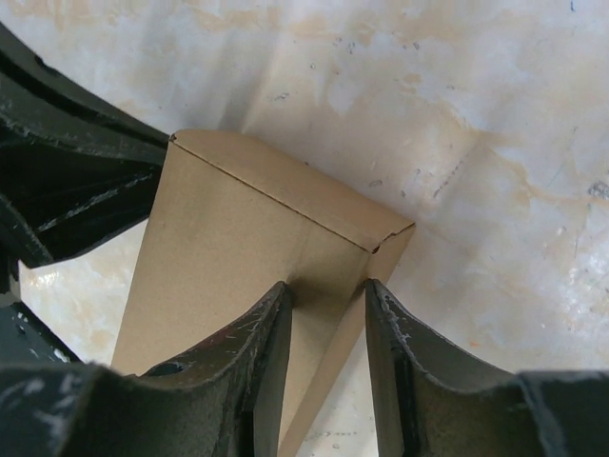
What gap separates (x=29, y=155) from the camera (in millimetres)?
151

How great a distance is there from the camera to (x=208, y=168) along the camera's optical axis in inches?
6.18

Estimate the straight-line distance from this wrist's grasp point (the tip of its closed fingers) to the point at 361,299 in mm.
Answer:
14

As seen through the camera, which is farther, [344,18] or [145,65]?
[145,65]

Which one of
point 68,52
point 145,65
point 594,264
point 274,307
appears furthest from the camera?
point 68,52

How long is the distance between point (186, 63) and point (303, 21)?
0.227 feet

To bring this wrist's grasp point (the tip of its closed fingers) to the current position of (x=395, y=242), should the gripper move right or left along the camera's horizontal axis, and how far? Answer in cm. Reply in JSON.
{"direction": "right", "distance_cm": 2.5}

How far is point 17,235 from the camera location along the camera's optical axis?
0.159 meters

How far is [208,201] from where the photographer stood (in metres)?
0.160

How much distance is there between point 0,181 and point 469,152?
168mm

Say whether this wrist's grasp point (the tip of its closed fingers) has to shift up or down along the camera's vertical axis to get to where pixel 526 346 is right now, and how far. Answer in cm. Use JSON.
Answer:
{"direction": "down", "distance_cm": 2.7}

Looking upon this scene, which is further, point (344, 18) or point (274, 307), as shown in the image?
point (344, 18)

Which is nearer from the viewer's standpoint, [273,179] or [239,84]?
[273,179]

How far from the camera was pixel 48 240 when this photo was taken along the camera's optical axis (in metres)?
0.169

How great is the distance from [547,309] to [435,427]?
0.429 ft

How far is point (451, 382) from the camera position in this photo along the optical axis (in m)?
0.061

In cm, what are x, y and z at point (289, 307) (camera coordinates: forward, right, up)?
(13.5, -0.5, -2.6)

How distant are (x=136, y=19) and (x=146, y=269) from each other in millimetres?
140

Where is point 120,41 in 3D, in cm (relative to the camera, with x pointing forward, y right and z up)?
(23.6, -10.1, 10.3)

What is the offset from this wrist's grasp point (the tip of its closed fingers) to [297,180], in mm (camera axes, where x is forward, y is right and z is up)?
(13, -12, 40)

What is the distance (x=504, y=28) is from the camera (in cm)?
14.7

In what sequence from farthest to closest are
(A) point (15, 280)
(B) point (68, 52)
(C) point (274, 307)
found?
(B) point (68, 52) > (A) point (15, 280) > (C) point (274, 307)

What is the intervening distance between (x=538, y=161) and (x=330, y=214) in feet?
0.269

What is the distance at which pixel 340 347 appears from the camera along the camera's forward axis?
16.8cm

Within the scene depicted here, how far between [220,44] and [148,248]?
0.345ft

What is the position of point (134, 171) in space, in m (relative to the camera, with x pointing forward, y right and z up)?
(0.179, -0.071, 0.024)

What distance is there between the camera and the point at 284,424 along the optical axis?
16.3 cm
